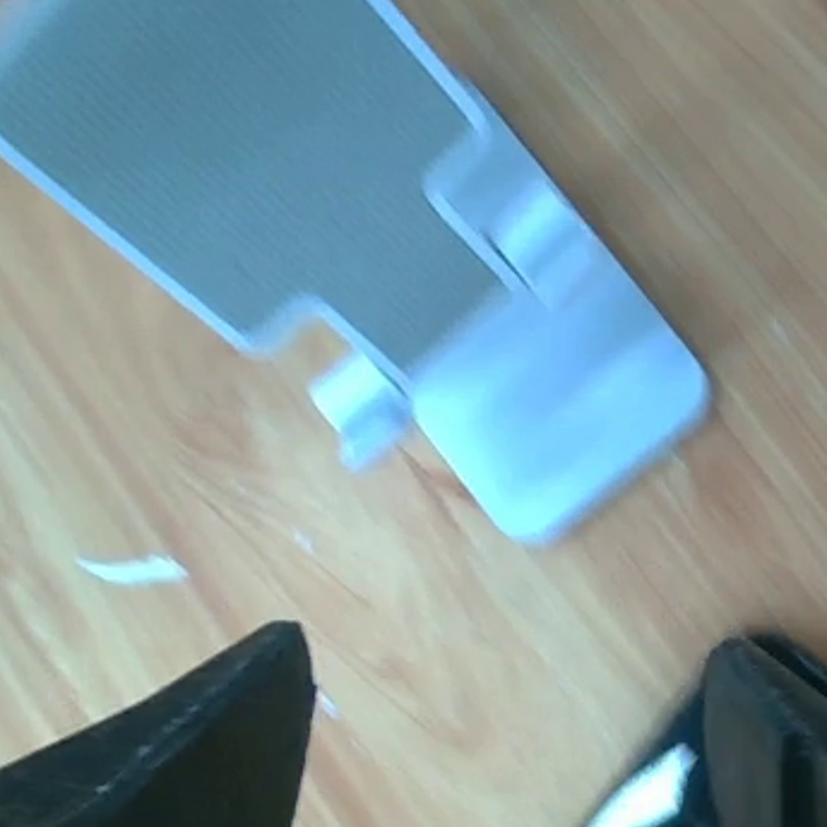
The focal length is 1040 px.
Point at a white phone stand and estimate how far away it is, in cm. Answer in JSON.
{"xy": [212, 92], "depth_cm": 17.3}
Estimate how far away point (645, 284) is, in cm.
26.4
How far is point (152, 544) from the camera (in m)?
0.30
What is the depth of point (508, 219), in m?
0.20
